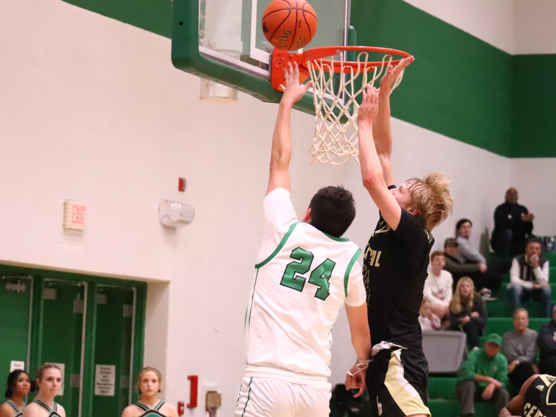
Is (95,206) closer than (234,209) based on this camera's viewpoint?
Yes

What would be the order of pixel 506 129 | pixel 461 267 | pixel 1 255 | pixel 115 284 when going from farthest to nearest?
pixel 506 129 → pixel 461 267 → pixel 115 284 → pixel 1 255

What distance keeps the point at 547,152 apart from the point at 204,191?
12059mm

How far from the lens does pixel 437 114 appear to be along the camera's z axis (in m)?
25.7

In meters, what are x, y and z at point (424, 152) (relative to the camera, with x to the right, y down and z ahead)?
(2.26, -0.87, 24.89)

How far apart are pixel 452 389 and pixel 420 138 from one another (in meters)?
4.46

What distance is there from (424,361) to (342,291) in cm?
122

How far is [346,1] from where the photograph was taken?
45.6ft

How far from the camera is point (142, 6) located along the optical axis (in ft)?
57.5

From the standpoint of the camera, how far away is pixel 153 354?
58.2ft

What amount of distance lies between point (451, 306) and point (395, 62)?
1139cm

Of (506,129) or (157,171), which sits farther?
(506,129)

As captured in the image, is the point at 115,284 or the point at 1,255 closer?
the point at 1,255

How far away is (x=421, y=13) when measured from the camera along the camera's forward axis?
25194mm

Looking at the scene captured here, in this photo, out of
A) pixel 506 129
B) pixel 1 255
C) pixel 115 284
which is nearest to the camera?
pixel 1 255

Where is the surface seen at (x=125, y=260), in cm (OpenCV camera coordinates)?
(-160, 54, 1691)

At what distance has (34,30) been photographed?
15420 millimetres

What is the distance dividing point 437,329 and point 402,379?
14.1 metres

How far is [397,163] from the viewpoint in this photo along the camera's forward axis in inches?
932

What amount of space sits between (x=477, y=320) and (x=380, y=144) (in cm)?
1311

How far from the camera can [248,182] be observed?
64.5ft

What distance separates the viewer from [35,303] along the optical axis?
1634 cm

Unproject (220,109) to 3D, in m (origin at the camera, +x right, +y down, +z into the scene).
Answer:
(-0.68, -1.18, 19.13)
